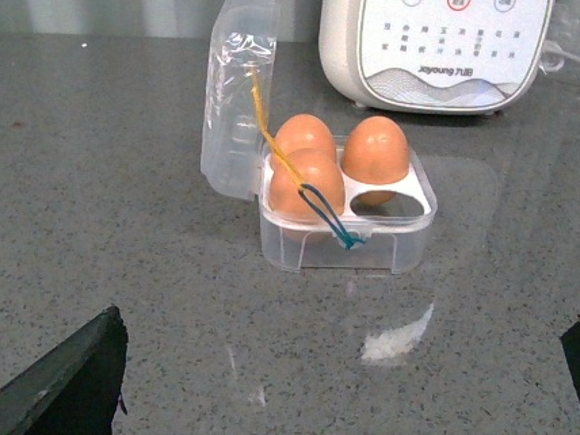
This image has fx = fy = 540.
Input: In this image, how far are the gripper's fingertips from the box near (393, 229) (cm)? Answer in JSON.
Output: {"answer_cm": 19.6}
